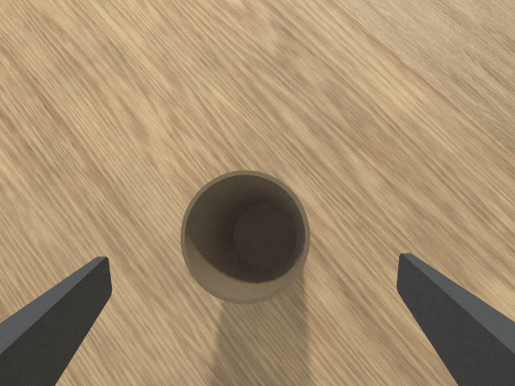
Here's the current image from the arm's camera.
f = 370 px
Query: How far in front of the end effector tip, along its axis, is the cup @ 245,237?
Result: 18.4cm
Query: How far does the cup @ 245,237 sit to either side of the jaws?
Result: left 0.7cm
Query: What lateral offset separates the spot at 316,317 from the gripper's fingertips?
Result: right 5.0cm
